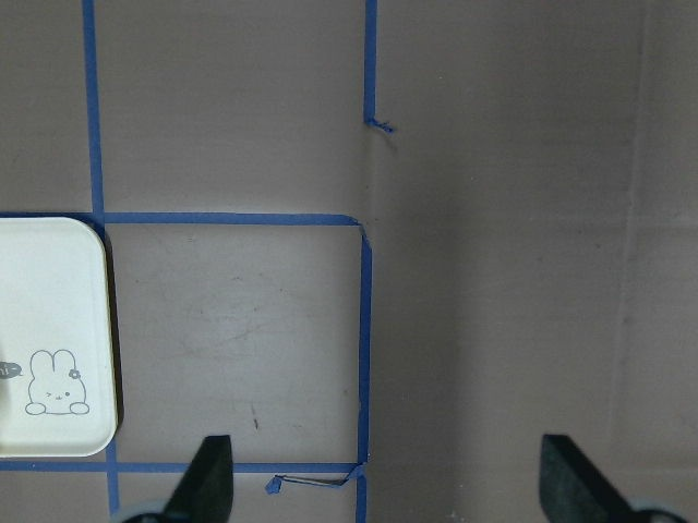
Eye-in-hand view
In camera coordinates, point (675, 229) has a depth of 46.3 cm.
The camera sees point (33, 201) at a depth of 44.8 cm.
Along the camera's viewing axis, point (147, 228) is 45.3 cm out.
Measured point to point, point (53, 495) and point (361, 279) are 36.5 cm apart.
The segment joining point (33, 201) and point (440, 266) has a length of 36.8 cm.
